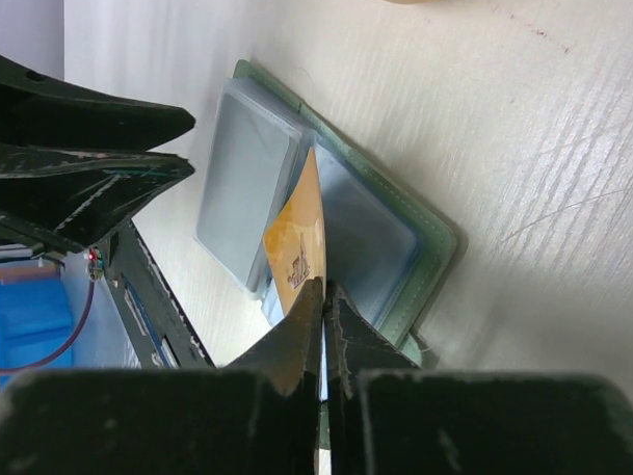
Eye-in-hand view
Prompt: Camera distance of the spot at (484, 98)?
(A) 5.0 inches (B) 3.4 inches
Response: (A) 5.0 inches

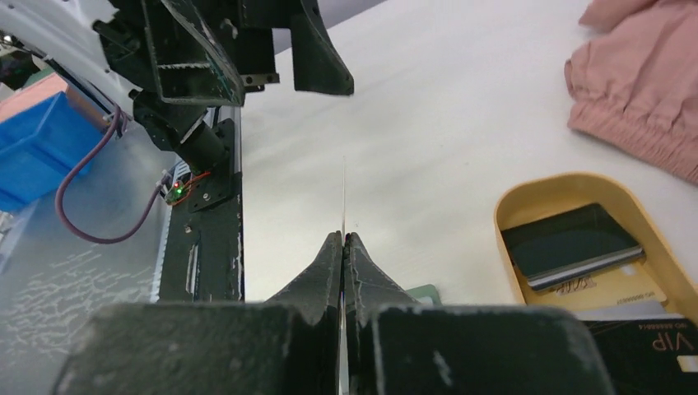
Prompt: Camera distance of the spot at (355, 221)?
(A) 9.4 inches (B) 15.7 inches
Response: (B) 15.7 inches

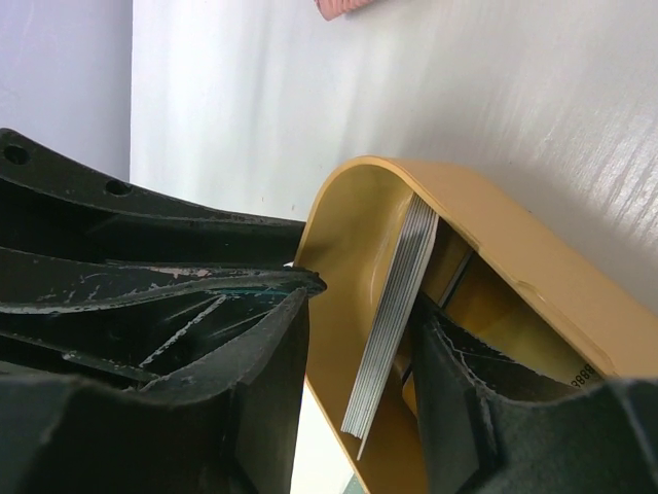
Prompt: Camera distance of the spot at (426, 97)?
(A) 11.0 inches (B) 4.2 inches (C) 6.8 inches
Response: (C) 6.8 inches

